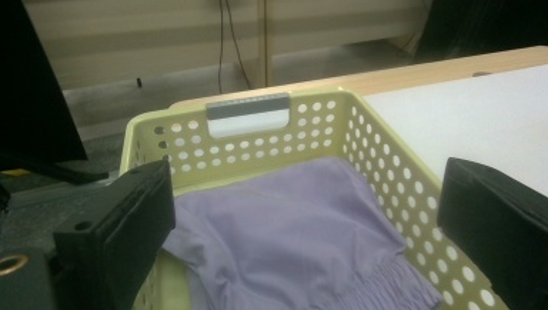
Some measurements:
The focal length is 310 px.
**Who's closer to the camera, the point at (96, 140) or the point at (217, 246)?**
The point at (217, 246) is nearer.

**depth of the point at (26, 22)**
That's 33.3 inches.

**How much farther from the viewer is the point at (103, 79) than the point at (308, 167)?**
The point at (103, 79) is farther by 40.1 inches.

**Guess how far the point at (231, 26) is from the lens.**
Estimated at 54.6 inches.

**How far from the camera would you say the point at (481, 296) is?**
7.1 inches.

